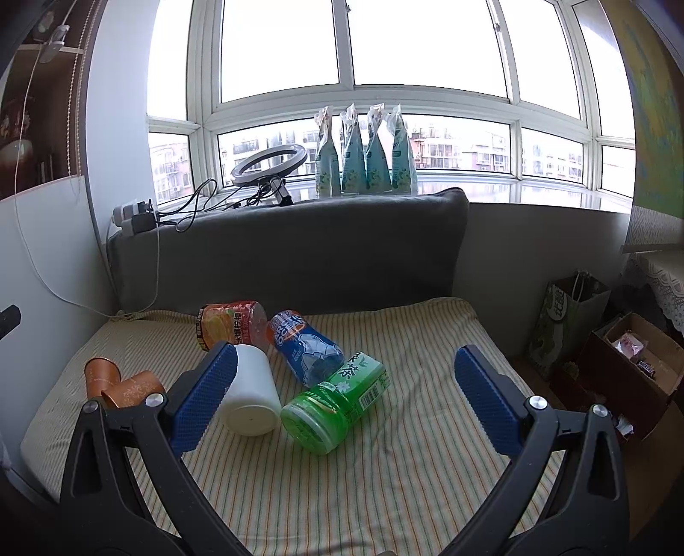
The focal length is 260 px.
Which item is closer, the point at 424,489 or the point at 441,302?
the point at 424,489

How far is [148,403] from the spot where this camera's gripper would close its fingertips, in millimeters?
95

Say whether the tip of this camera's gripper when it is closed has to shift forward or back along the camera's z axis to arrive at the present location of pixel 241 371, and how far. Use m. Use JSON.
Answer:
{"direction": "forward", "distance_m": 0.136}

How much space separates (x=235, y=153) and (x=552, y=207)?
1.33m

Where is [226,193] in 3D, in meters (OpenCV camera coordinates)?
(-0.570, -0.380, 1.155)

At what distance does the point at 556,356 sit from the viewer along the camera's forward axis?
0.48m

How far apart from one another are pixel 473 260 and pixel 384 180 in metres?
0.29

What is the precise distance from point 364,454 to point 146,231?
2.024 ft

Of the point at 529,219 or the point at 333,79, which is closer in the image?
the point at 529,219

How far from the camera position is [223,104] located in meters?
1.01

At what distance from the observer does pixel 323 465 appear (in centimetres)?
21.7

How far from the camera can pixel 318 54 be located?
37.29 inches

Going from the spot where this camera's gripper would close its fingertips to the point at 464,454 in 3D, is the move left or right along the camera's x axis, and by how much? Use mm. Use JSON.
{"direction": "right", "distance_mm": 126}

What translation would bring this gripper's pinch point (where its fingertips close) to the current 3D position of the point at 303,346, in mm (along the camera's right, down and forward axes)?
(-50, 57, 185)

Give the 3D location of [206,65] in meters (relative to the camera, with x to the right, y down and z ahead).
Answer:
(-0.701, -1.049, 0.896)

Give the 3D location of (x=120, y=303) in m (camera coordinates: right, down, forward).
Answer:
(-0.611, 0.088, 0.524)

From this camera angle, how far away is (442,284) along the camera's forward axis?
0.53m

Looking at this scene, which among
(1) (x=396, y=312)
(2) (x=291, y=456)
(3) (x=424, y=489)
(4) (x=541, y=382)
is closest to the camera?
(3) (x=424, y=489)

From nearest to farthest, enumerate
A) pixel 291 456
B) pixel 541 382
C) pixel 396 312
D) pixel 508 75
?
pixel 291 456 < pixel 396 312 < pixel 541 382 < pixel 508 75

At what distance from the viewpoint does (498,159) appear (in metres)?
1.18

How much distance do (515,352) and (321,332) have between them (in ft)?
1.92

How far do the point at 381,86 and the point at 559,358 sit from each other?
130.2 cm

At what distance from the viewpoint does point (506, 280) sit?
53.1cm

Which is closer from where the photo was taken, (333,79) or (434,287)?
(434,287)

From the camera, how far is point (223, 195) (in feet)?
3.72

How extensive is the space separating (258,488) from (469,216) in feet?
1.79

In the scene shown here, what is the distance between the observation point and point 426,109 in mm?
1055
